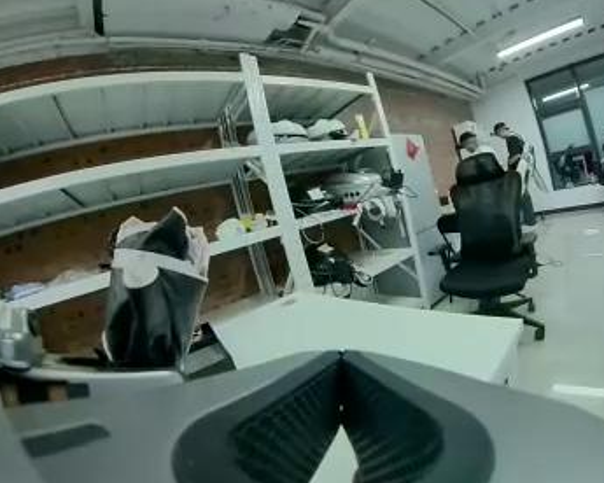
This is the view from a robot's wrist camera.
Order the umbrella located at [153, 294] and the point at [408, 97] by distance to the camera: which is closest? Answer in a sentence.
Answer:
Of the umbrella located at [153, 294] and the point at [408, 97], the camera is closer to the umbrella located at [153, 294].
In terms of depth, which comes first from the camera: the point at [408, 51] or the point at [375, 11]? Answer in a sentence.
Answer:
When the point at [408, 51] and the point at [375, 11] are compared by distance to the camera, the closer is the point at [375, 11].
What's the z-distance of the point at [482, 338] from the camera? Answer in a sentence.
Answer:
From where the picture was taken, the point at [482, 338] is about 14.5 inches away.
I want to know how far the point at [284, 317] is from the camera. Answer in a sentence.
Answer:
The estimated depth of the point at [284, 317] from the camera is 31.4 inches.
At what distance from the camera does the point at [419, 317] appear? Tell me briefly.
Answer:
The point at [419, 317] sits 20.6 inches from the camera.
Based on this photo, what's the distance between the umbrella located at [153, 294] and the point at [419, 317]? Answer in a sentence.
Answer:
The point at [419, 317] lies at a distance from the umbrella located at [153, 294] of about 20.4 inches.
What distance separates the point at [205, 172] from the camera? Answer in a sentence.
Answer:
In camera coordinates, the point at [205, 172] has a depth of 57.4 inches.
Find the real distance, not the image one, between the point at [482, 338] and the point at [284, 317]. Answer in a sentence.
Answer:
The real-world distance between the point at [482, 338] and the point at [284, 317] is approximately 22.0 inches.
